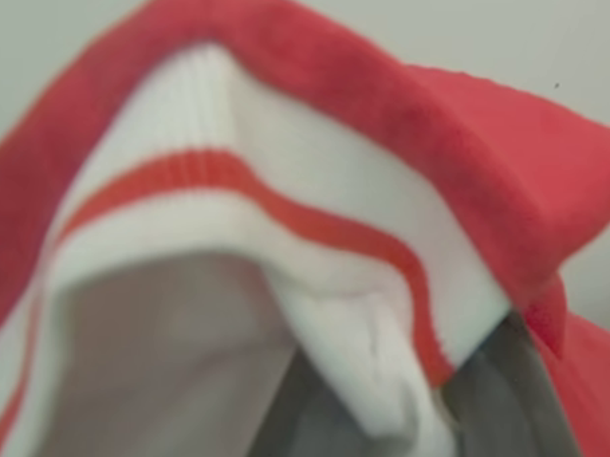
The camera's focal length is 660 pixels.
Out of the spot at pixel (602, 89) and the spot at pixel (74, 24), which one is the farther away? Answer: The spot at pixel (602, 89).
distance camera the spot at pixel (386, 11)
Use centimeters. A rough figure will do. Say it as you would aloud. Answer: Fifty-four centimetres.
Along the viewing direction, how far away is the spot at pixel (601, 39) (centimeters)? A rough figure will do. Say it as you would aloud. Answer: Fifty-nine centimetres.
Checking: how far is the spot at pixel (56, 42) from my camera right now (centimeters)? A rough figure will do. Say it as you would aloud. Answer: Fifty centimetres.
